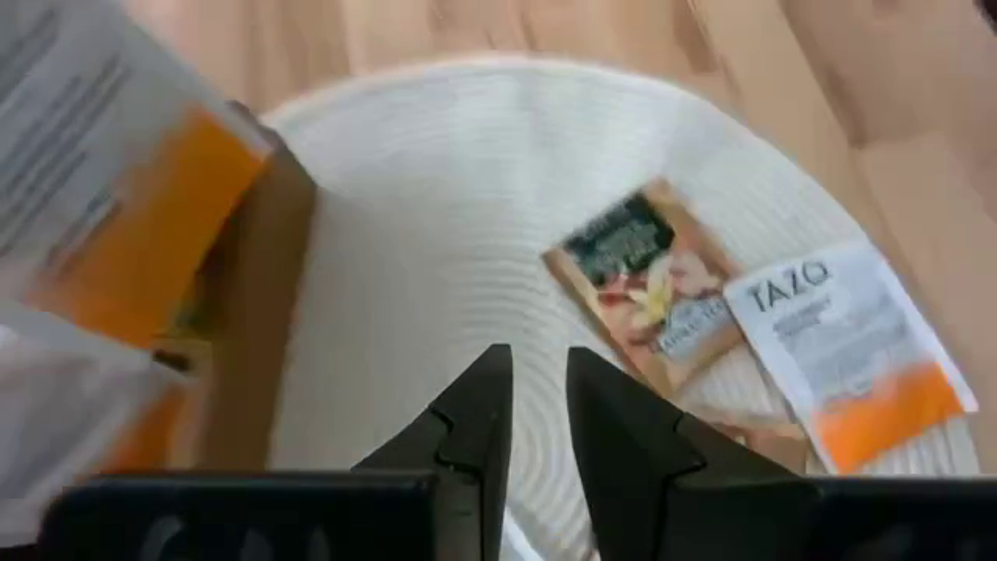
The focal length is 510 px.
1. Could you work out how far sideways the hand has to go to line up with the dark green label at (620, 240) (centimetres)?
Right: 4.0 cm.
2. Robot, how far forward along the approach axis is the dark green label at (620, 240) from your fingertips (centimetres)?
11.4 cm.
